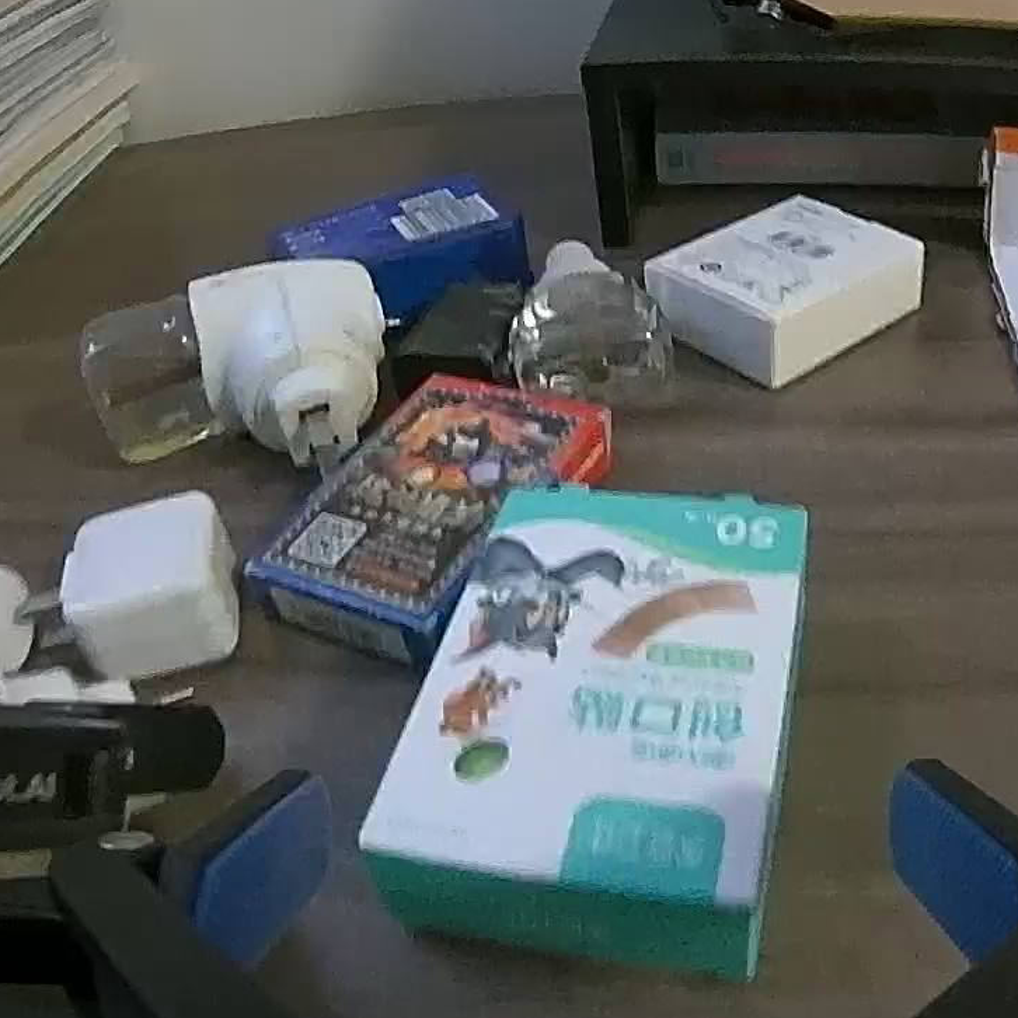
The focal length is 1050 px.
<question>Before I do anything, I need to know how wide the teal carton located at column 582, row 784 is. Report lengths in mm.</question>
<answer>68 mm</answer>
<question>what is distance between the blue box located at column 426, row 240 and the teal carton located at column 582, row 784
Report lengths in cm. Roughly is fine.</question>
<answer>24 cm</answer>
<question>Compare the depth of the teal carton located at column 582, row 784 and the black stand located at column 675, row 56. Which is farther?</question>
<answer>The black stand</answer>
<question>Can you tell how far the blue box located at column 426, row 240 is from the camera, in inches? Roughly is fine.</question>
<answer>14 in</answer>
